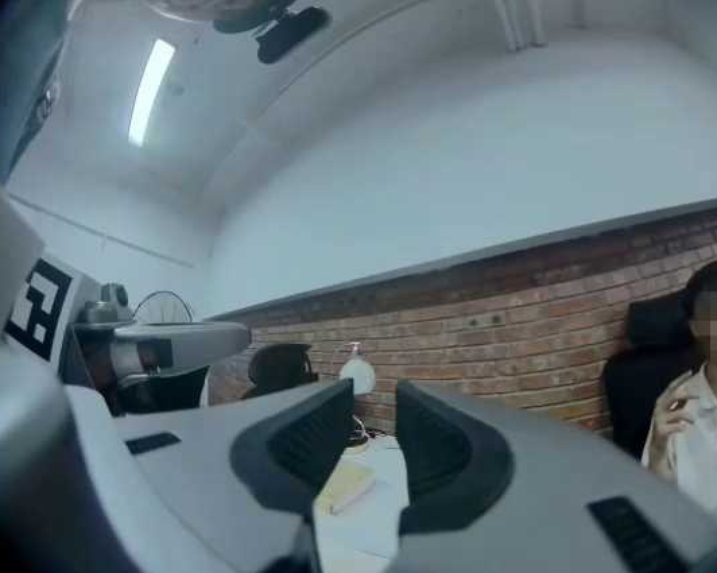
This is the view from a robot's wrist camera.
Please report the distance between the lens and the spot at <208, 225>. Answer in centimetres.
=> 270.3 centimetres.
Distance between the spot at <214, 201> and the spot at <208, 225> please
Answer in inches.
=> 15.4 inches.
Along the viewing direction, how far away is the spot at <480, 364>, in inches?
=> 25.5 inches.
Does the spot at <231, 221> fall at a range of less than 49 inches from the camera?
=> No.
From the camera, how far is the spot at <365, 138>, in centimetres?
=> 115.9 centimetres.
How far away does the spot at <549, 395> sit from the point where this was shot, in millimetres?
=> 474 millimetres.
